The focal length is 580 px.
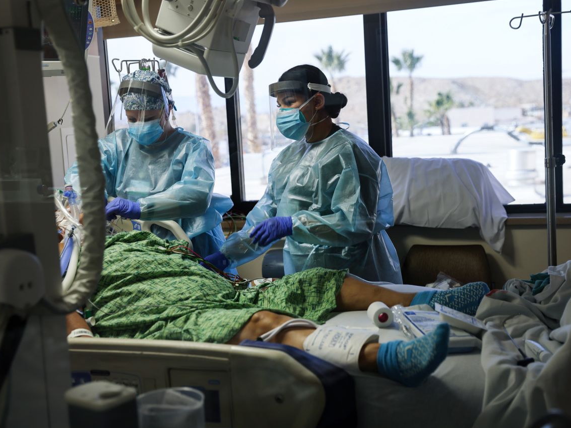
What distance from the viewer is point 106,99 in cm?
304

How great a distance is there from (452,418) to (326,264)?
4.04 feet

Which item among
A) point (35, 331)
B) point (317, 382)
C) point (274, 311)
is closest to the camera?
point (35, 331)

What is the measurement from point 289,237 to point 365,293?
0.70 meters

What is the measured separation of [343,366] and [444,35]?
7.29 feet

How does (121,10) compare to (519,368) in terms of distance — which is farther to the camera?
(121,10)

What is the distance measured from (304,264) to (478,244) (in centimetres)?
100

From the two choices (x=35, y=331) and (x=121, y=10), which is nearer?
(x=35, y=331)

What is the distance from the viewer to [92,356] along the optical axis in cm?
150

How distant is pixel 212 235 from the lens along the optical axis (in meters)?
2.90

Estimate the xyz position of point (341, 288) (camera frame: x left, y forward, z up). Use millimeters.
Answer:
(-195, 2049, -263)

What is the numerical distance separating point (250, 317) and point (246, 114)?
5.38ft

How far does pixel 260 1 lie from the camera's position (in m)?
1.87

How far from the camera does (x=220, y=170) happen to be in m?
3.14

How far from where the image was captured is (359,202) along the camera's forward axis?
2.41m

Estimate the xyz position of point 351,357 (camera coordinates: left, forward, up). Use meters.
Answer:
(-0.16, 1.44, -0.36)

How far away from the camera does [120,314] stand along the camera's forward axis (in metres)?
1.88

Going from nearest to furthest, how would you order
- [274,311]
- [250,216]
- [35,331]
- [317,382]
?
[35,331], [317,382], [274,311], [250,216]

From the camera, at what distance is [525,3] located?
2855 millimetres

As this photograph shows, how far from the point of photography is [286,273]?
2745 mm

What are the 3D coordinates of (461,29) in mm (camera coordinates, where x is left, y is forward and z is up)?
(-911, 3024, 953)

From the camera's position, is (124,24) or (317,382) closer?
(317,382)

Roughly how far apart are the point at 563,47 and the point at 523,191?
75 cm
